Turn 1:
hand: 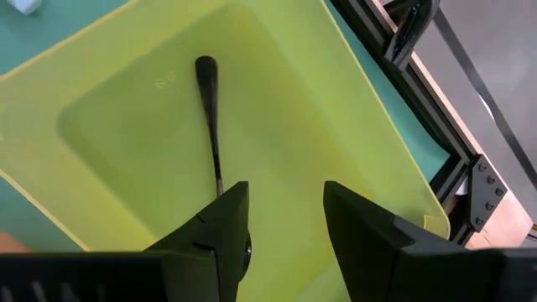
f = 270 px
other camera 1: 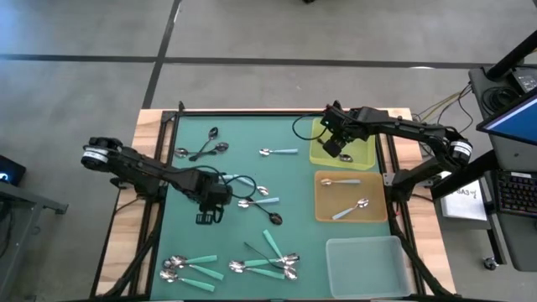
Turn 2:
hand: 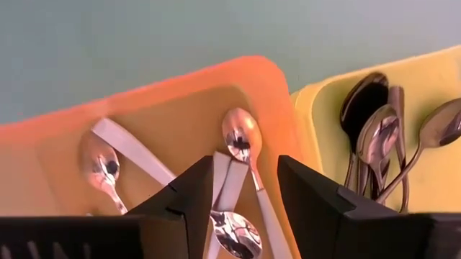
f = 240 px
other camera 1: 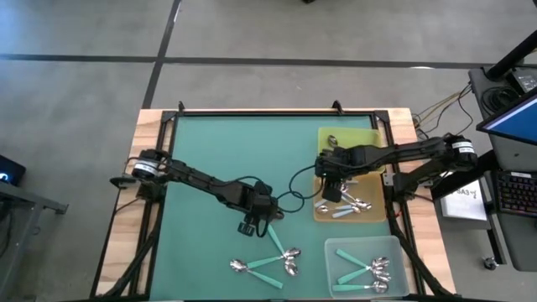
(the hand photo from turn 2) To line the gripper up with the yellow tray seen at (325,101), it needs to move 7.1cm right.
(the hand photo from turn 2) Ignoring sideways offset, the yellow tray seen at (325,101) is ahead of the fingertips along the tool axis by 9.8cm.
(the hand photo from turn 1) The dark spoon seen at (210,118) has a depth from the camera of 20.7cm.
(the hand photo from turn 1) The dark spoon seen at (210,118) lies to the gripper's left.
